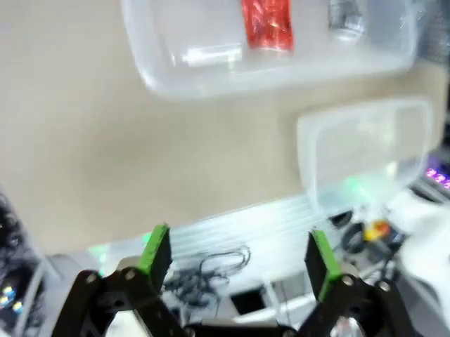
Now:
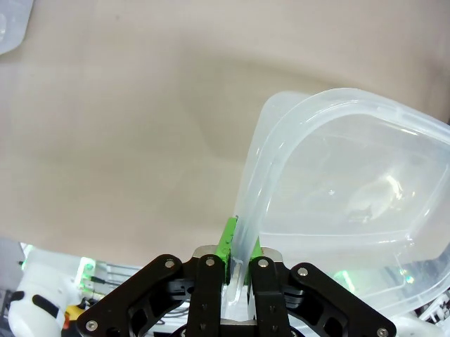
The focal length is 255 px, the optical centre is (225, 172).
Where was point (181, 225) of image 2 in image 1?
[196, 185]
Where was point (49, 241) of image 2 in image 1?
[116, 234]
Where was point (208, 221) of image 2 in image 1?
[212, 175]
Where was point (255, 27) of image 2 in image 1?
[182, 47]
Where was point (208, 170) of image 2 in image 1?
[196, 141]
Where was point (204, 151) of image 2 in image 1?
[187, 131]
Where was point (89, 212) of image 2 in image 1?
[135, 200]
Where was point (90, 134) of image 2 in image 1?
[118, 150]
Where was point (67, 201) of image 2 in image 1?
[118, 199]
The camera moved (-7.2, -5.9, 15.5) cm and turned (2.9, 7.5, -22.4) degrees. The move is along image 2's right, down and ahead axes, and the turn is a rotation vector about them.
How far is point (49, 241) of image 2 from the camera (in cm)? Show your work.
In image 1: (116, 234)
Lens distortion: too large to triangulate
Estimated depth ≈ 32.0 cm
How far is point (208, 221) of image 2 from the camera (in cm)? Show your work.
In image 1: (212, 175)
Lens distortion: small
Corrected for the turn = (212, 175) rotated by (-2.9, -7.5, 22.4) degrees = (176, 176)
Disparity in y = 176 - 221 = -45 px
Pixels from centre = 176 - 172 = 4 px
Depth = (focal length * move down - pixels from centre * move ahead) / disparity = (255 * (-5.9) - 4 * 15.5) / (-45) = (-1504.5 - 62) / (-45) = -1566.5 / (-45) = 34.8 cm
